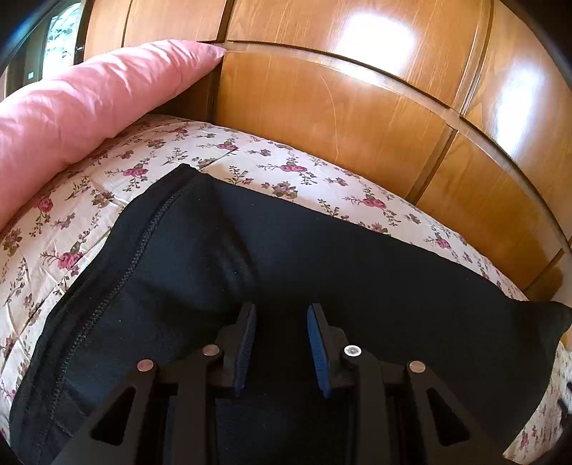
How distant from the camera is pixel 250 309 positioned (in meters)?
0.10

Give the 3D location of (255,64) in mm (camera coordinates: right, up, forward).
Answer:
(-41, 285, 251)

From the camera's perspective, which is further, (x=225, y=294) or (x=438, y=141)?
(x=438, y=141)

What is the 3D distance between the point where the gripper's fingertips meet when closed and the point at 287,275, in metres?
0.02

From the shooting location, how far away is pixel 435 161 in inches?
9.46

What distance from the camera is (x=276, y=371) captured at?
9.3cm

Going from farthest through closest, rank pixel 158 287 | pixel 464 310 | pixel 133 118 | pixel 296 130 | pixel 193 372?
pixel 296 130
pixel 133 118
pixel 464 310
pixel 158 287
pixel 193 372

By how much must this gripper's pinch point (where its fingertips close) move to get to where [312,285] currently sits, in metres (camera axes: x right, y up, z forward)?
(0.019, 0.012, 0.000)

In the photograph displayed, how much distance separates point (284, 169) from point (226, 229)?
123 mm

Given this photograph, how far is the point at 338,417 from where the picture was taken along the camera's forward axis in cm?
7.9

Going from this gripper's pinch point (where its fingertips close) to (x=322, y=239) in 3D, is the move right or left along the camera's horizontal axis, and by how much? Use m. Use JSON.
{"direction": "right", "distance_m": 0.029}

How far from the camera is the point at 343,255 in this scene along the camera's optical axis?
0.15 metres

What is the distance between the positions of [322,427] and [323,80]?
36.0 centimetres

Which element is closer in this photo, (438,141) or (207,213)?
(207,213)

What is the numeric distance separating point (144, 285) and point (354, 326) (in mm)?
121

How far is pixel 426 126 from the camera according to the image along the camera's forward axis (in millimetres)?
218

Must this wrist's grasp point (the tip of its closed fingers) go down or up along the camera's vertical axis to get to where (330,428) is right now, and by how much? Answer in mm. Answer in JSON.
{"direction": "down", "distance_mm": 50}

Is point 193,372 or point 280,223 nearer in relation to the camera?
point 193,372

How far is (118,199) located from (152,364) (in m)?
0.16

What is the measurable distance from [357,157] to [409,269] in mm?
202

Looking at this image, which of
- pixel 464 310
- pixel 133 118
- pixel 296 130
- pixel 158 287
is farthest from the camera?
pixel 296 130

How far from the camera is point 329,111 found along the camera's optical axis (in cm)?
26.6

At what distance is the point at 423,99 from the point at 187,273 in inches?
13.13

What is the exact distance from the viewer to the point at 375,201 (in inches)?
8.82

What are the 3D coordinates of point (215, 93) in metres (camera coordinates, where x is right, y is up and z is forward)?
(-0.119, 0.274, 0.307)

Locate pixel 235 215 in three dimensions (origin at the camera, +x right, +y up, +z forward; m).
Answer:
(-0.032, 0.022, 0.150)

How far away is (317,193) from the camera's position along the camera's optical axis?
207 mm
